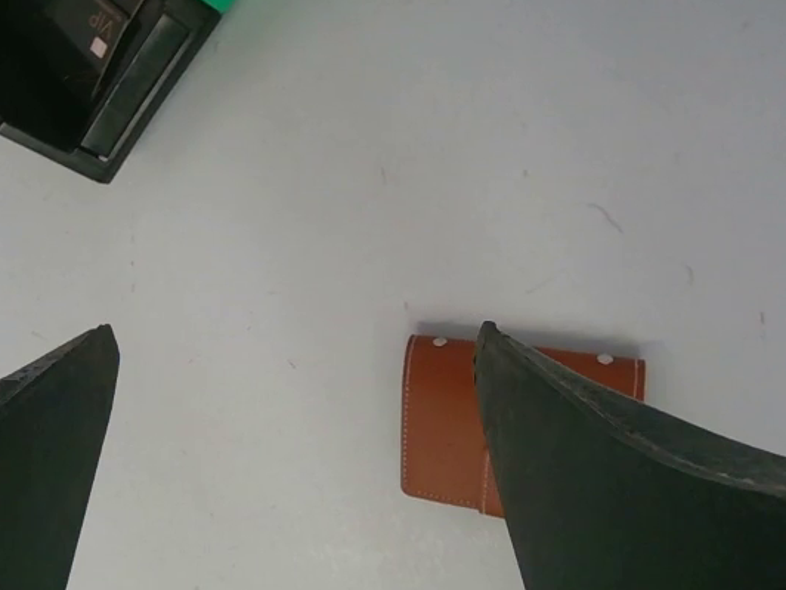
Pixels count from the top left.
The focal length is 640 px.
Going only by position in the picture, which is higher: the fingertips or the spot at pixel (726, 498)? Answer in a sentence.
In the picture, the fingertips appear higher than the spot at pixel (726, 498).

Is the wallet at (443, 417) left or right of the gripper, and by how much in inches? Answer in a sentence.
To line the gripper up with the wallet at (443, 417), it needs to move 2.7in right.

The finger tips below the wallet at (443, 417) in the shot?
No.

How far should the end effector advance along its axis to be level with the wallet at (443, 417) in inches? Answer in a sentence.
Moving straight along its axis, the tool tip reaches the level of the wallet at (443, 417) after 2.1in.

